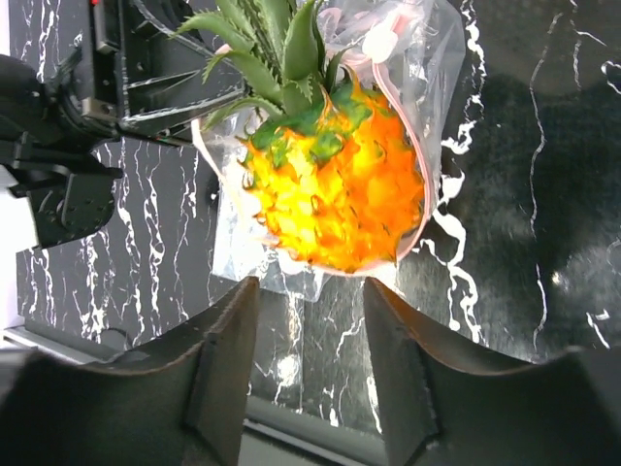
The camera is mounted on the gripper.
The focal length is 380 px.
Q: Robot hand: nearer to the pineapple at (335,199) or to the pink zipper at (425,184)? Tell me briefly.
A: That's the pineapple.
